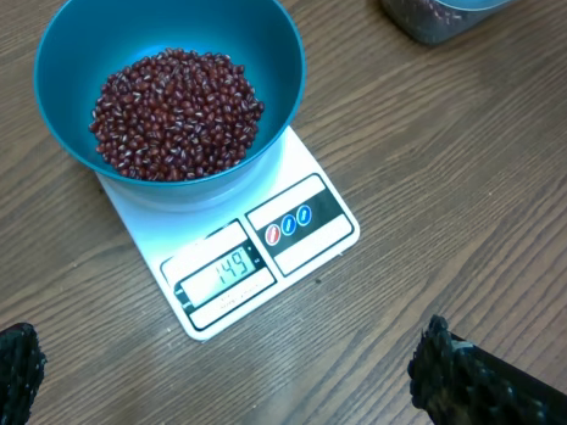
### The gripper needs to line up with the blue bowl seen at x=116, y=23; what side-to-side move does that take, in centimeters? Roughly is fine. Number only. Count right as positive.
-9

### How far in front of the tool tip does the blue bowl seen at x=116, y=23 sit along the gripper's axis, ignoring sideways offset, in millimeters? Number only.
248

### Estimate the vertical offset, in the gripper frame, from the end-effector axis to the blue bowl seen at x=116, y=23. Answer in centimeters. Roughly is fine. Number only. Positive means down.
-7

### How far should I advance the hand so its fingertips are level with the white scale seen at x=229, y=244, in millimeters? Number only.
181

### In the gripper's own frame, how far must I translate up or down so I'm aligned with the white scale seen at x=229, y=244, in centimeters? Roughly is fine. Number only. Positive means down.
8

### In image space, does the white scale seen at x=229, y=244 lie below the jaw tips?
no

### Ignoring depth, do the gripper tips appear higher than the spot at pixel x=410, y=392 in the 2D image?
yes

